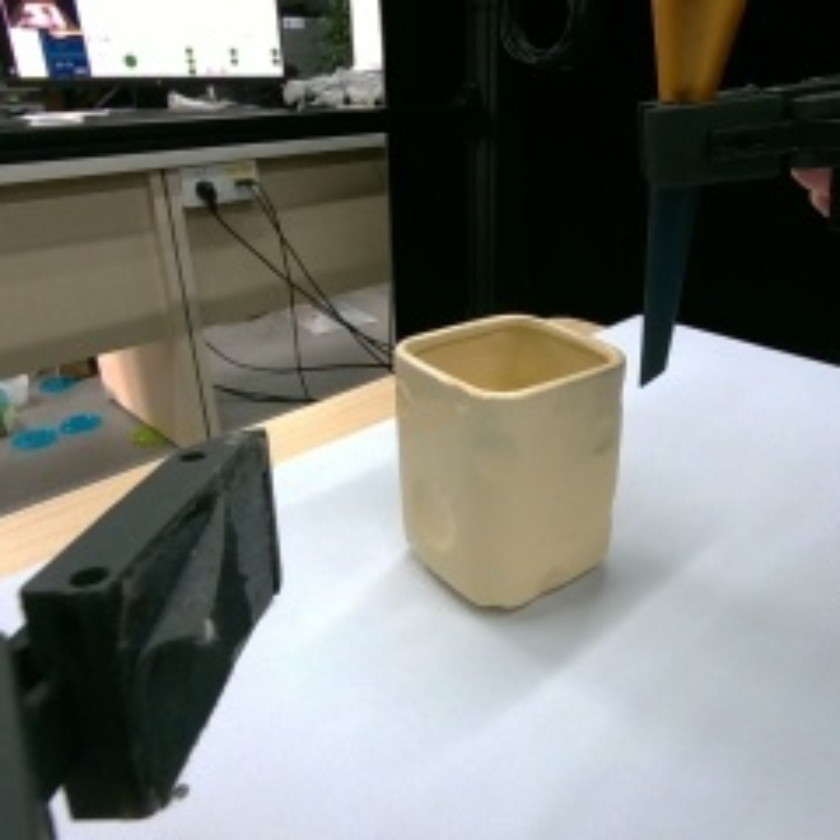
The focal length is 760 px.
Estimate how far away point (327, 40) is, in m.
3.431
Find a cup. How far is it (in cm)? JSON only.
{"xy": [512, 463], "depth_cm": 30.4}
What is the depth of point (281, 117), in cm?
113.2
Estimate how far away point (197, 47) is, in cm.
170.2
